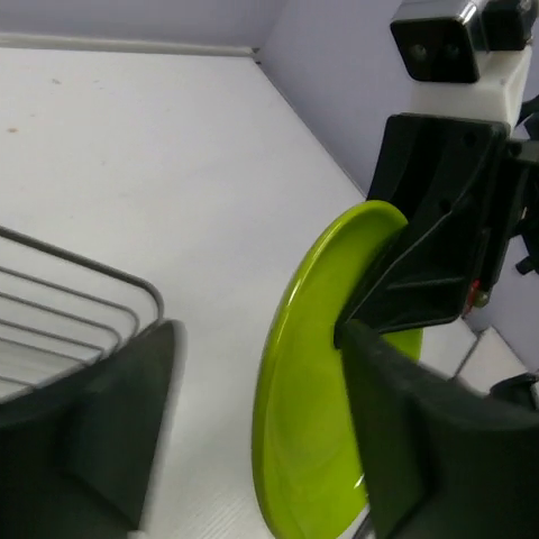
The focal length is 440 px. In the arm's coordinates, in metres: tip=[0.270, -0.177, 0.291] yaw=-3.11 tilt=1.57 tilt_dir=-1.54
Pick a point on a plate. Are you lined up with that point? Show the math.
Plate: at (321, 393)
Where the gripper would land if it went straight down: (79, 491)
Gap right in the image: about 0.054 m
Gap up in the image: about 0.001 m
Image right, in the arm's axes = (cos(yaw), sin(yaw)) = (cos(-3.11), sin(-3.11)) = (-1.000, -0.032)
Image up, in the arm's axes = (-sin(yaw), cos(yaw)) = (0.032, -1.000)
Move = gap right * image right + gap up * image up = 0.054 * (-1.000, -0.032) + 0.001 * (0.032, -1.000) = (-0.054, -0.003) m
Goal = tip + move = (0.270, -0.177) + (-0.054, -0.003) = (0.216, -0.180) m
Distance to move = sqrt((-0.054)^2 + (-0.003)^2) = 0.054 m
Lined up (within 0.02 m)? 0.054 >= 0.02, so no
